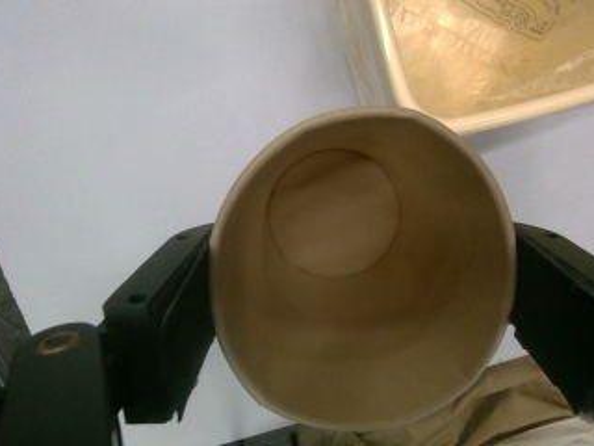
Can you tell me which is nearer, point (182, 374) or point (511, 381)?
point (182, 374)

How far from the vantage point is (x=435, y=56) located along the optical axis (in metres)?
0.306

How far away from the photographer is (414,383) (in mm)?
91

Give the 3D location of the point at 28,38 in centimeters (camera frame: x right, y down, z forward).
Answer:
(-19.6, -13.5, 30.6)

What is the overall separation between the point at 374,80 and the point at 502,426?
439mm

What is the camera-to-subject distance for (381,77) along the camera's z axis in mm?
186

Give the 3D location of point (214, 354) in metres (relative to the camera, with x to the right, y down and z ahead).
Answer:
(-0.073, 0.118, 0.366)

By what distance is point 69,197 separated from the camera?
0.333 m

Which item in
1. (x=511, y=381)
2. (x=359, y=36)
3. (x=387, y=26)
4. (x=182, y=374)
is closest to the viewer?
(x=182, y=374)

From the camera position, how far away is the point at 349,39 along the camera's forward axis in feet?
0.885

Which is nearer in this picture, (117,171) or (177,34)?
(177,34)

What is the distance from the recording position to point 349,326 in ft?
0.392

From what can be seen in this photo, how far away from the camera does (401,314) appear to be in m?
0.117

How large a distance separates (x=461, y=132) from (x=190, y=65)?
217 millimetres

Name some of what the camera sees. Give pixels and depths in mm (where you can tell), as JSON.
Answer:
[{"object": "cup", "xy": [361, 279], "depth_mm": 156}, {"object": "bin", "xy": [524, 75]}]

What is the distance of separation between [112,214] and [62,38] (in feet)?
0.442

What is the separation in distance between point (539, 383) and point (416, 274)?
422 mm

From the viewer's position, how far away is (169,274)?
7.2 cm
